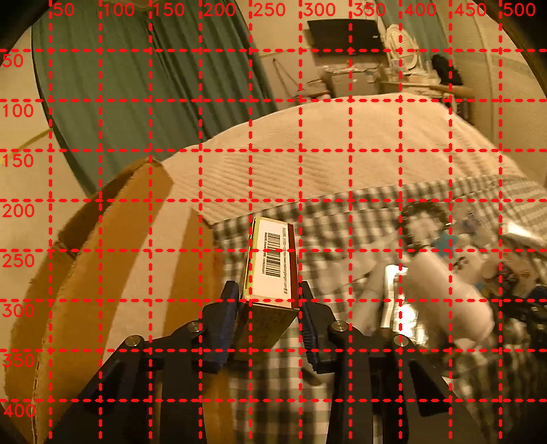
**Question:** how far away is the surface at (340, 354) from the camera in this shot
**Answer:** I'd estimate 2.6 inches.

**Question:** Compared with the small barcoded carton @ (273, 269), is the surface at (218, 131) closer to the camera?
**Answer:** no

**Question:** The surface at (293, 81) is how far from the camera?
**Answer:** 58.9 inches, roughly.

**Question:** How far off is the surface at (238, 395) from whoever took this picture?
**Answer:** Roughly 4.8 inches from the viewpoint.

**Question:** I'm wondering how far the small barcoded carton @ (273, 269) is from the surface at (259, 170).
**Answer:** About 8.3 inches.

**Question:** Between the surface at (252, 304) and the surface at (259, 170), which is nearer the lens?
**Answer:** The surface at (252, 304) is closer.

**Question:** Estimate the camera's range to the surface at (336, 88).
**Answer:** About 48.7 inches.

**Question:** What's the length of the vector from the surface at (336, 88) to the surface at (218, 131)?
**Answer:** About 46.7 inches.

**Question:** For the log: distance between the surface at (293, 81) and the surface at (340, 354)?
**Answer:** Best guess: 78.4 inches.

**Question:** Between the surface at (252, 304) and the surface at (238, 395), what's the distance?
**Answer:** ~3.7 inches

